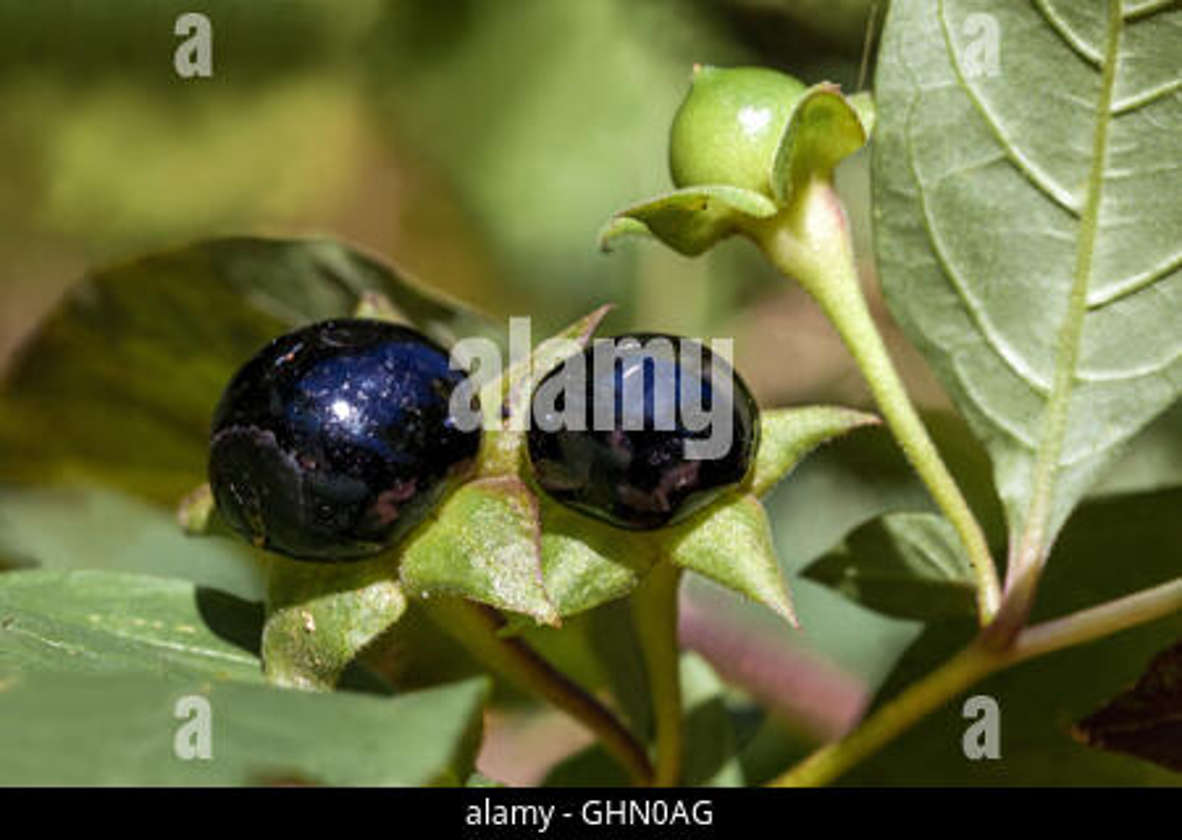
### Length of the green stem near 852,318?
About 1.1 in, I think.

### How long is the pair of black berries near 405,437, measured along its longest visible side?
It comes to about 1.2 in.

